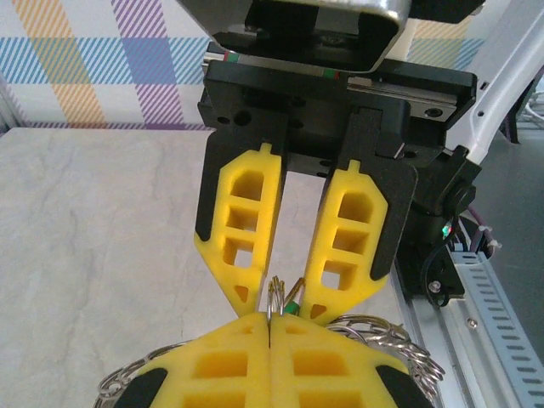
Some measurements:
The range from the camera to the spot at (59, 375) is 331 mm.
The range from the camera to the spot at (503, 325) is 364 mm.
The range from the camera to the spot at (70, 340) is 358 mm.
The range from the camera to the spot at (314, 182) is 548 mm.
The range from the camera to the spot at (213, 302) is 390 mm.
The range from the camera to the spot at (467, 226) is 470 mm.
